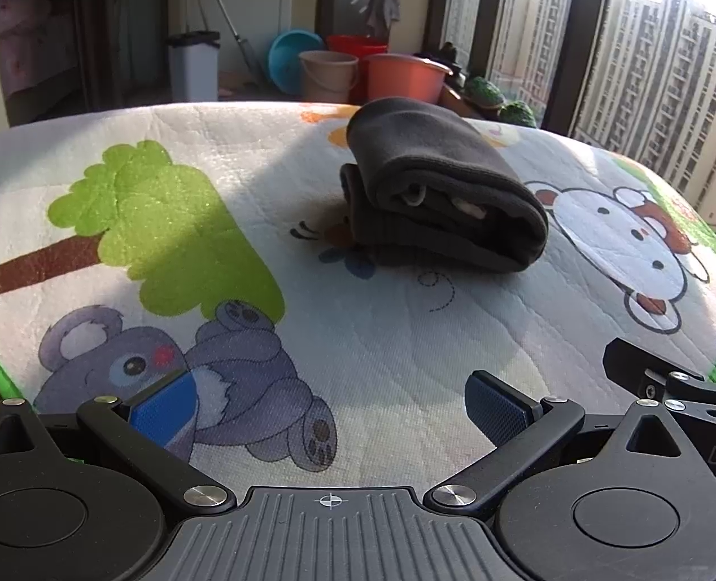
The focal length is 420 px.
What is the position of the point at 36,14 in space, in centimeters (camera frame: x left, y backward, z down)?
(145.2, -118.9, -125.9)

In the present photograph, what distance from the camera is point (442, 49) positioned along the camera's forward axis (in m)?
2.002

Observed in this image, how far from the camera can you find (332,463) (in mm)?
176

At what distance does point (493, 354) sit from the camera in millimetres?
236

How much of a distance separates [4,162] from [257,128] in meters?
0.287

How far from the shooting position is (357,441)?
18.5cm

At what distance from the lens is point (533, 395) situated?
0.217m

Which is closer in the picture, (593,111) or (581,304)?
(581,304)

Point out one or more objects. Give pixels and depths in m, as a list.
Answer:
- dark folded garment [441,197]: 0.258 m
- cartoon mat [384,350]: 0.228 m

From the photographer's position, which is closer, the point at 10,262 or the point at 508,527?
the point at 508,527

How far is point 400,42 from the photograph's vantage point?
2151 mm

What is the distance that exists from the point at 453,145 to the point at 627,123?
100.6 centimetres

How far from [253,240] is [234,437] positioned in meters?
0.149

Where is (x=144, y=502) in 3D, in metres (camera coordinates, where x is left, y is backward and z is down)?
(0.033, -0.055, 0.035)

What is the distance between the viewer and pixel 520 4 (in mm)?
1293

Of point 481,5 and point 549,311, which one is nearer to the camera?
point 549,311

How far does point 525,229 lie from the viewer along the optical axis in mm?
270

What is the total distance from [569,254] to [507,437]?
0.259 m
